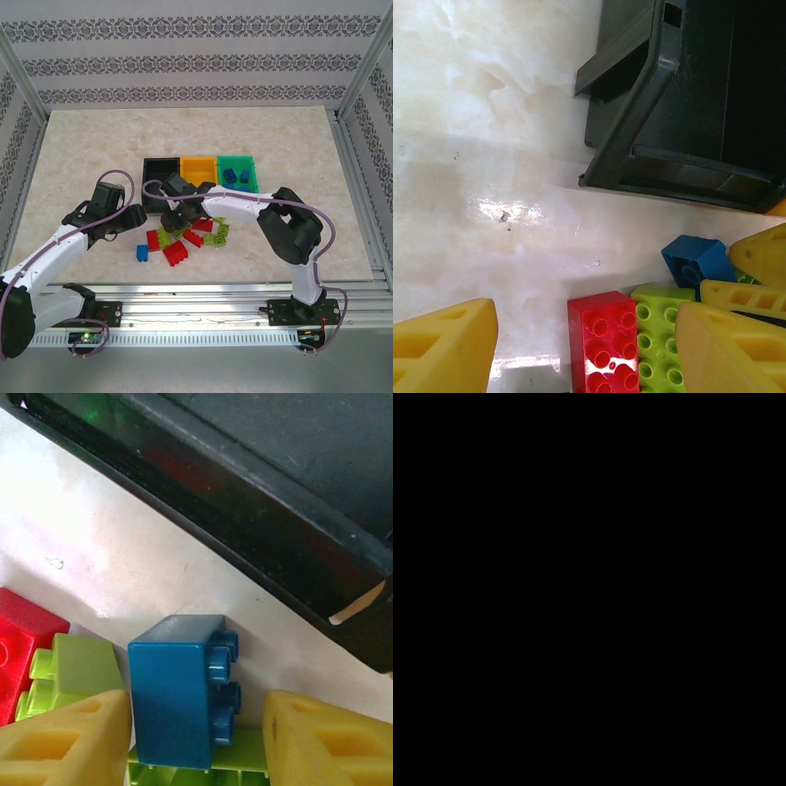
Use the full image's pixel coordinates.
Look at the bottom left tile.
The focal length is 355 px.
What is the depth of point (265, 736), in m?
0.093
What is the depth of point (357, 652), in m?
0.071
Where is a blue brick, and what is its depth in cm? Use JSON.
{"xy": [178, 691], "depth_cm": 8.5}
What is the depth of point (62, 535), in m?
0.124
